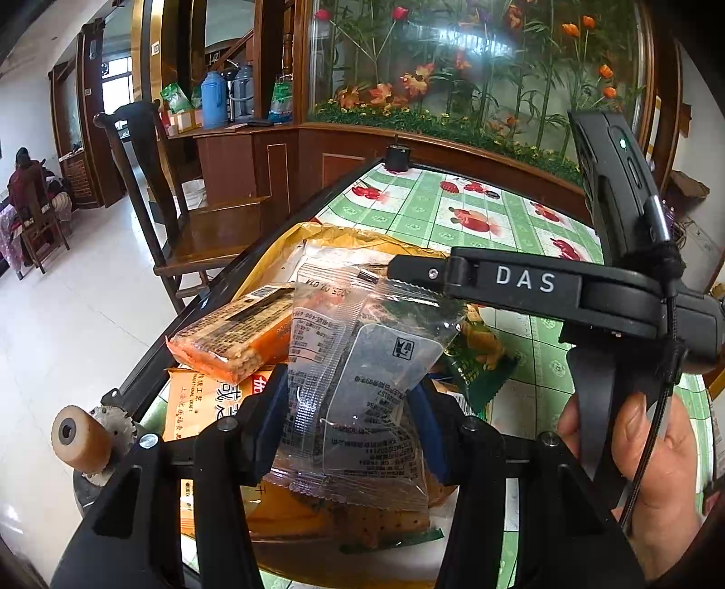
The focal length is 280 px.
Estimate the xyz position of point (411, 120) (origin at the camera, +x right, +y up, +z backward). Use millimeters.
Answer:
(300, 836, -1105)

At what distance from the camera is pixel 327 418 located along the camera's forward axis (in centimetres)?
9.6

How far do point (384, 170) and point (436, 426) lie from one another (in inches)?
24.11

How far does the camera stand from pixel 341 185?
46.6cm

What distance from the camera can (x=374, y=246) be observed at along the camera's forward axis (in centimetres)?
29.3

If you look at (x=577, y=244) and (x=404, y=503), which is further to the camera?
(x=577, y=244)

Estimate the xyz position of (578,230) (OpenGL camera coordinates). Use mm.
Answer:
(550, 160, -483)

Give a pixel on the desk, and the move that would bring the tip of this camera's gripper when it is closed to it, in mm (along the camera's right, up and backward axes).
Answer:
[476, 199], offset (267, 238, -383)

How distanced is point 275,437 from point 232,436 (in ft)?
0.057

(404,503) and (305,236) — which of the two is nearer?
(404,503)

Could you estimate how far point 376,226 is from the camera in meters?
0.385

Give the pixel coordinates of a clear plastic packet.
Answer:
[357, 389]

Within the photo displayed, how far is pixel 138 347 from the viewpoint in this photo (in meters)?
1.029

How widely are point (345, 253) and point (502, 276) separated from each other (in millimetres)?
231

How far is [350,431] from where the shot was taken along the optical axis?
0.096 metres

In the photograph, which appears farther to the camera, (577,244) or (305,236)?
(577,244)

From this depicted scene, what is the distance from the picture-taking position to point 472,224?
0.421 m

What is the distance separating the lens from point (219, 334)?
137mm

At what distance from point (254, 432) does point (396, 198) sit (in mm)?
466
